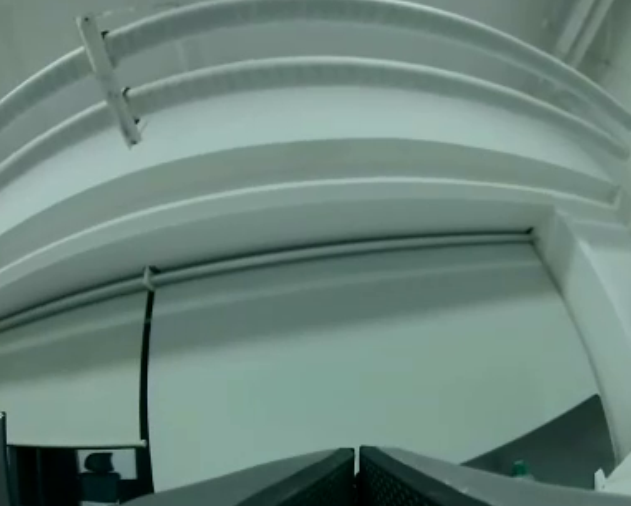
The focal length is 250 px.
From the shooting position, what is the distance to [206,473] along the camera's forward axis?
0.52 metres

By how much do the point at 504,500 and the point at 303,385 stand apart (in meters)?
0.72

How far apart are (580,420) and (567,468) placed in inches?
5.32

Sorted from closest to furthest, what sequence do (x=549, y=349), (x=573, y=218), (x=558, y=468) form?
(x=558, y=468) < (x=549, y=349) < (x=573, y=218)

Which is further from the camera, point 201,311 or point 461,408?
point 201,311

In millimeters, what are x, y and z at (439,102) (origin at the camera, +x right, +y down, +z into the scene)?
(532, -728, 1050)

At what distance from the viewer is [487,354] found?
0.69 metres

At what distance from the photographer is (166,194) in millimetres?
926

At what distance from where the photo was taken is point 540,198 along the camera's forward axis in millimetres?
955

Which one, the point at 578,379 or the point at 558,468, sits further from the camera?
the point at 578,379

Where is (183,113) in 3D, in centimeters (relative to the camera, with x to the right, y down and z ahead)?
(-57.8, -62.2, 105.4)

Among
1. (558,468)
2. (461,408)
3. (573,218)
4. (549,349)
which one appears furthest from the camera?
(573,218)

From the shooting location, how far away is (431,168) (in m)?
1.00

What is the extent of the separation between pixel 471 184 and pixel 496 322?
0.57 metres

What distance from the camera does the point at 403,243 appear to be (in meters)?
0.98

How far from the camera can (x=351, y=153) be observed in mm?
942

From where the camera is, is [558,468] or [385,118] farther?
[385,118]

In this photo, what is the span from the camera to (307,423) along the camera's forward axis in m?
0.59

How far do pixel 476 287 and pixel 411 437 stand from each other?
636 mm

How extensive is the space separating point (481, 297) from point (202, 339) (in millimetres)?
1029

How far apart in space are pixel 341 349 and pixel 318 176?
0.64 m

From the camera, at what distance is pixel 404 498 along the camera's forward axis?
4.9 cm

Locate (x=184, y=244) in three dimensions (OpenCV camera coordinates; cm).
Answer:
(-46.1, -4.4, 88.3)
